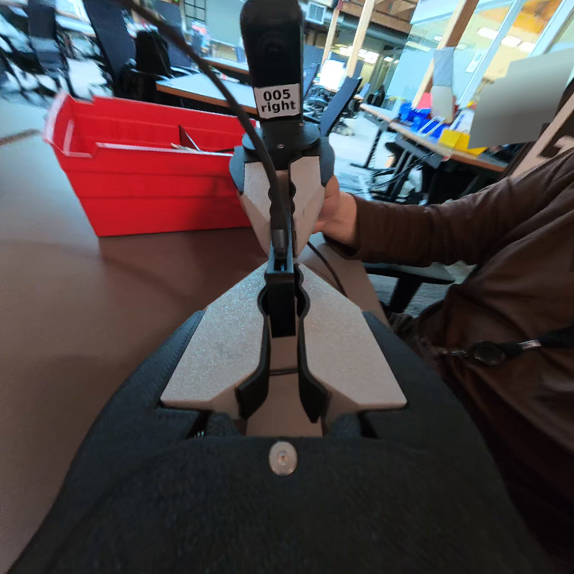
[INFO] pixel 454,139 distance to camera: 1873 millimetres.
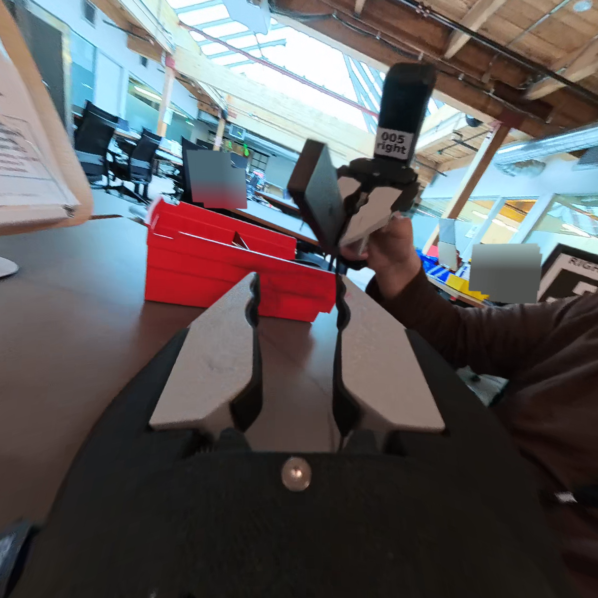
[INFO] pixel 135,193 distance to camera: 3835 millimetres.
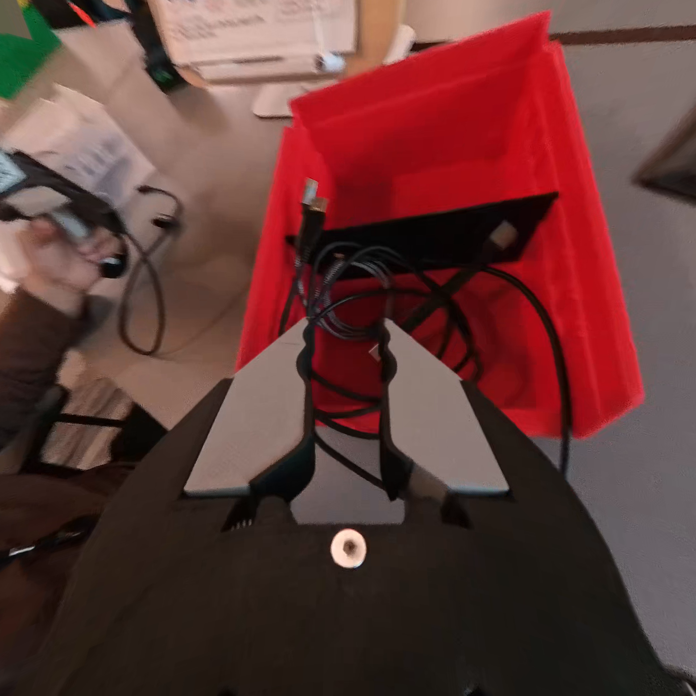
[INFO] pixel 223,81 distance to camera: 370 millimetres.
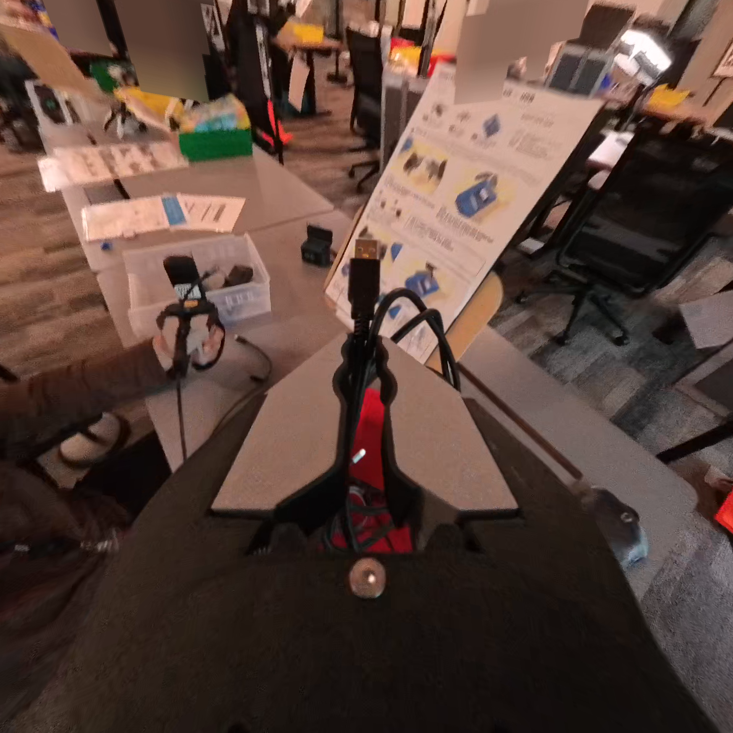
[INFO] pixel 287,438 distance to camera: 80 millimetres.
